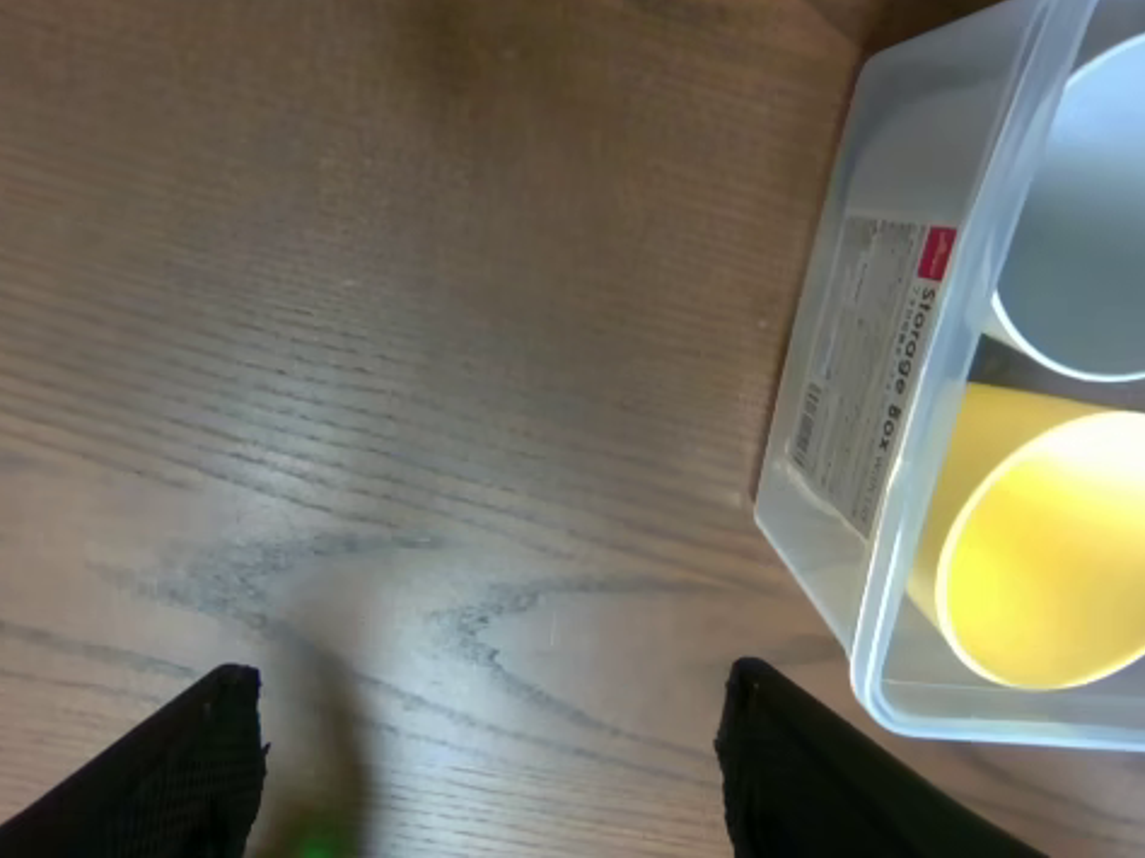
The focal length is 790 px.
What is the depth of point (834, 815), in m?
0.066
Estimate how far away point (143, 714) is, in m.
0.298
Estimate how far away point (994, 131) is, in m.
0.166
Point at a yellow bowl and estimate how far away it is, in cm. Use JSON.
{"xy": [1073, 540], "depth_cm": 22.3}
